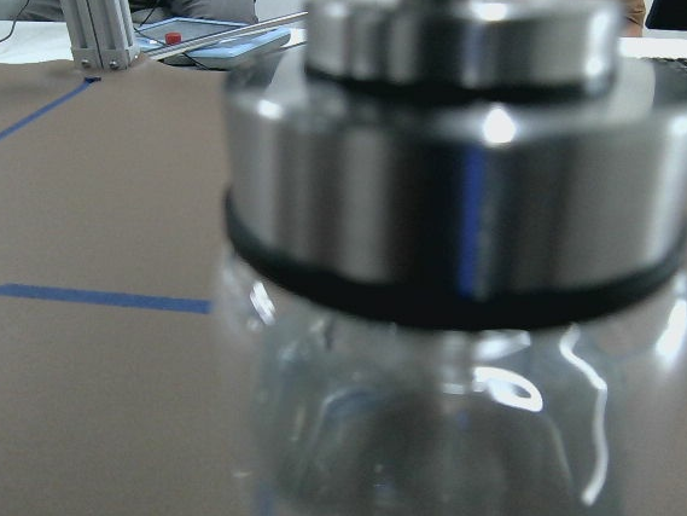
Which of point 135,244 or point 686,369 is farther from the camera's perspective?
point 135,244

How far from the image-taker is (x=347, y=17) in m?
0.43

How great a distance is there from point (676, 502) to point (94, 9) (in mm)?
644

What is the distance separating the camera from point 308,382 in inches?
9.92

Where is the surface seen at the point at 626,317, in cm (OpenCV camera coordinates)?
(14.3, 3.0, 27.9)

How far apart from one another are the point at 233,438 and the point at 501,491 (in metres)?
0.10

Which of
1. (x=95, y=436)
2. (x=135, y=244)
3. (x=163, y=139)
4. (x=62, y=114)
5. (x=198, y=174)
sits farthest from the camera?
(x=62, y=114)

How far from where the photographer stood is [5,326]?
0.913ft

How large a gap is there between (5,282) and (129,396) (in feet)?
0.41

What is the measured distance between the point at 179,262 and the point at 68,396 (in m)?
0.10

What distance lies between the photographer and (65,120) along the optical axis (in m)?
0.51

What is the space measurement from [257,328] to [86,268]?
4.34 inches

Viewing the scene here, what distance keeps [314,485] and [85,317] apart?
0.496 ft

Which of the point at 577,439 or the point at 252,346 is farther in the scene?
the point at 252,346

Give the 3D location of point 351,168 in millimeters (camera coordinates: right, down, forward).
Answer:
(5, -53, 329)

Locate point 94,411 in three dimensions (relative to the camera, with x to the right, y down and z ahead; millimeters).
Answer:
(-102, 63, 234)

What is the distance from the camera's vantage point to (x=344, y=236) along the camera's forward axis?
0.33 metres

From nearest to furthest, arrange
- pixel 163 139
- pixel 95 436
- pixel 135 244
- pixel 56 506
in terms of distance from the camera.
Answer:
pixel 56 506, pixel 95 436, pixel 135 244, pixel 163 139

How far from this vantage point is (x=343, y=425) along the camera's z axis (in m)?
0.23

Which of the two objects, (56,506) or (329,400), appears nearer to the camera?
(56,506)

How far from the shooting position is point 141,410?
23.4 centimetres

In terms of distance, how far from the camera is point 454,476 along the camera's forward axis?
20.6cm

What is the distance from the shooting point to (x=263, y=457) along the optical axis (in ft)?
0.72
